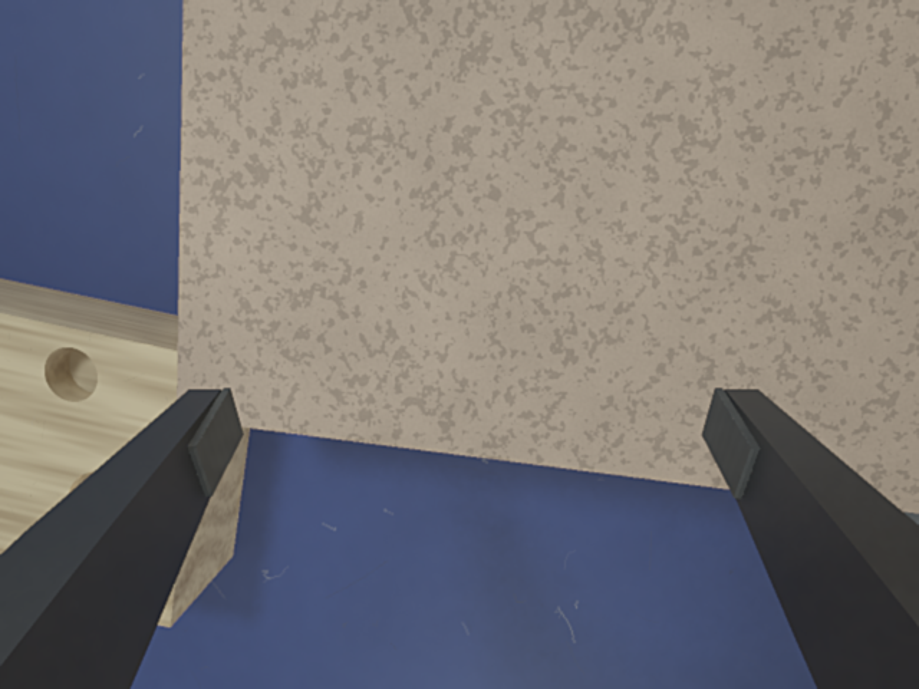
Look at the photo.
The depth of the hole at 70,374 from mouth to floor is 0.5 inches.
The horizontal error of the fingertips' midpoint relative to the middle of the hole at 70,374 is 6.0 inches.
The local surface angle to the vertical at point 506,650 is 90°.
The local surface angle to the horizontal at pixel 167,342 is 88°.
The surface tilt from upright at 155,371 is 90°.
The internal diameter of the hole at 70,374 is 0.8 inches.
